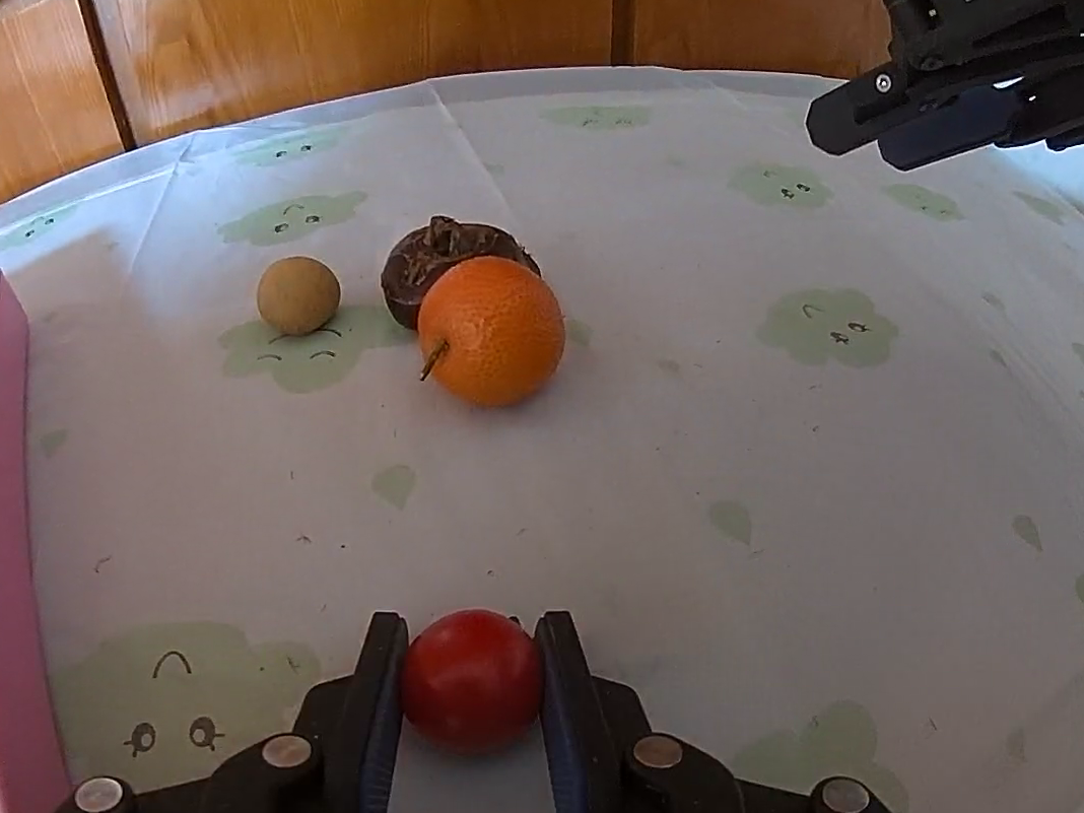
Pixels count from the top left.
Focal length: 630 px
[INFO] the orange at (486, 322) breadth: 0.038 meters
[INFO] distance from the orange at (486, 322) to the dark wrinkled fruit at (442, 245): 0.055 meters
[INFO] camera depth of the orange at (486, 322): 0.149 meters
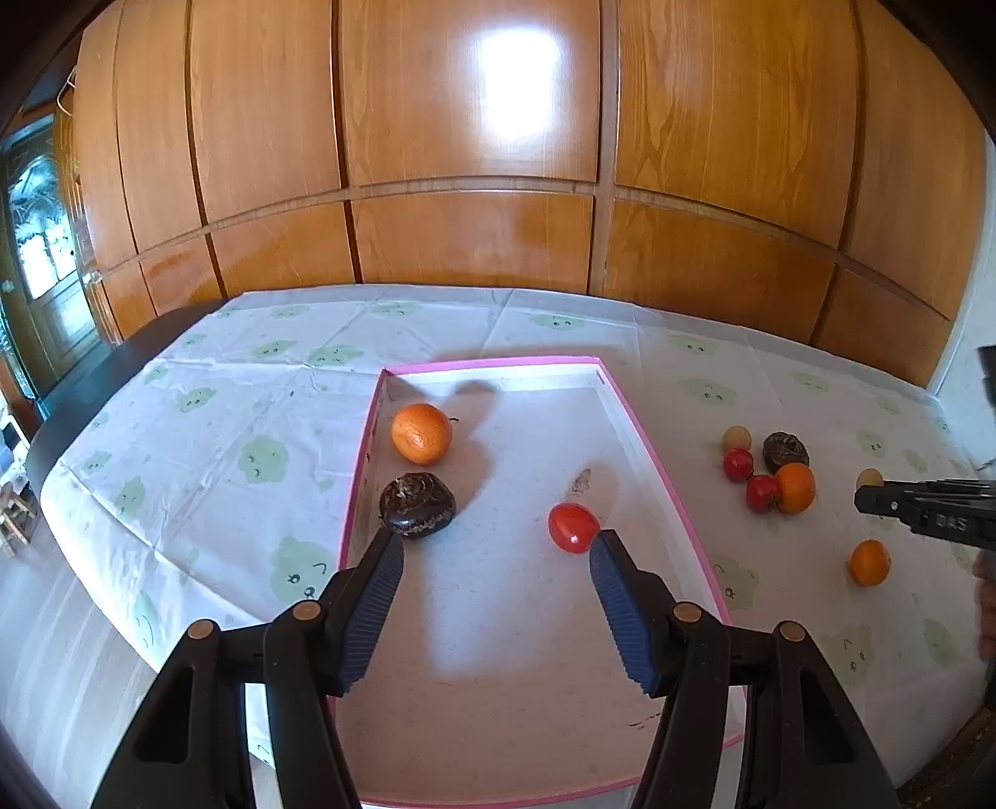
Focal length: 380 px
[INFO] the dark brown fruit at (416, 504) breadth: 0.042 meters
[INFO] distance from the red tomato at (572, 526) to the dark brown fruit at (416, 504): 0.086 meters
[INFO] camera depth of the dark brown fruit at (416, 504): 0.207 meters
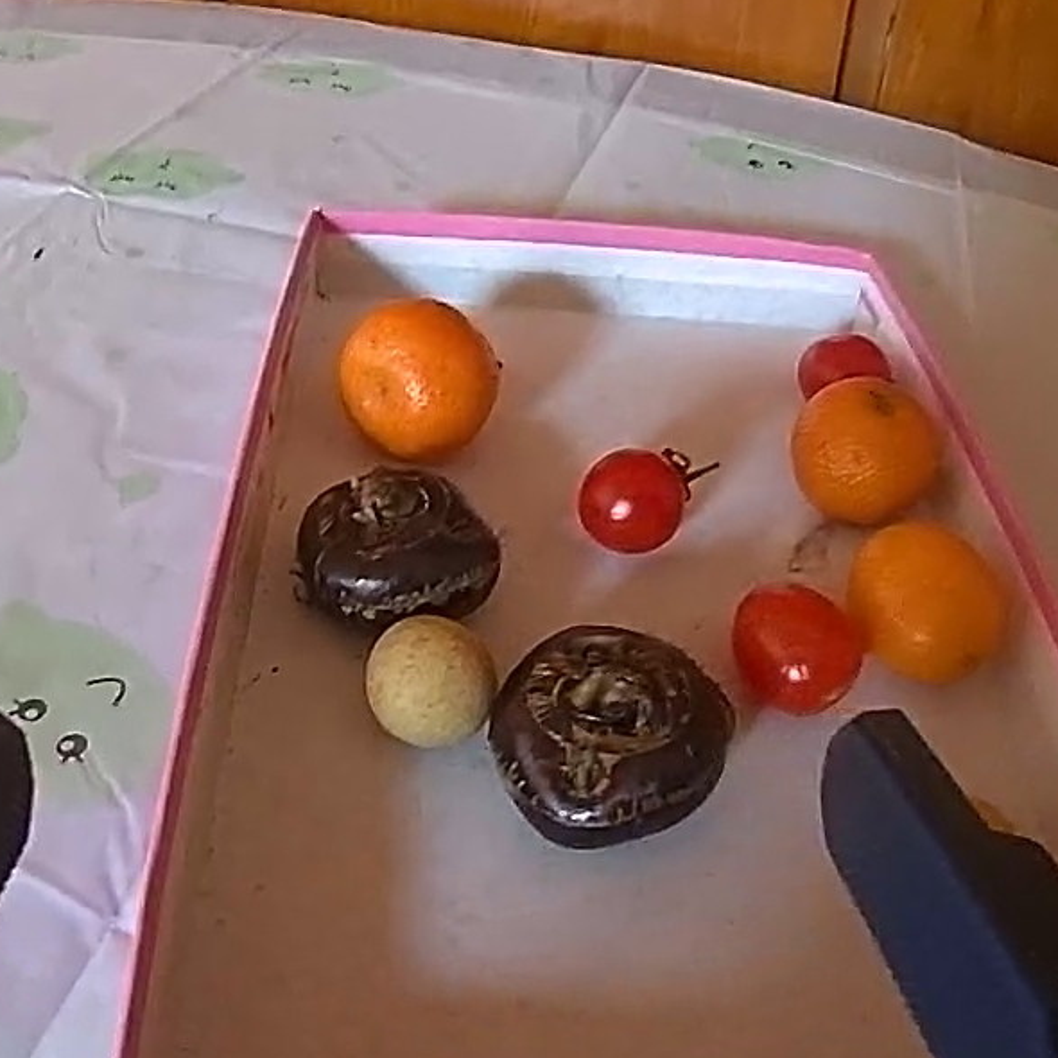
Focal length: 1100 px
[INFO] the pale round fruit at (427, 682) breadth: 0.026 meters
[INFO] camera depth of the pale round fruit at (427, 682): 0.211 meters
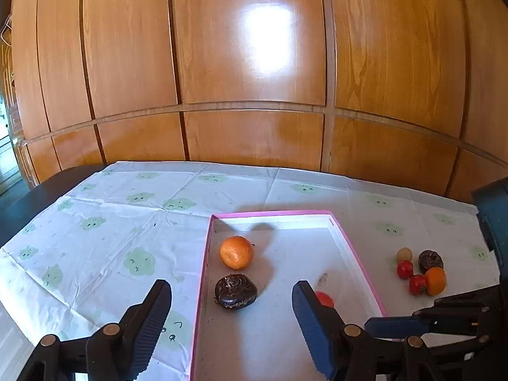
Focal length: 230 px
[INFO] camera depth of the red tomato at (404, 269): 0.246 meters
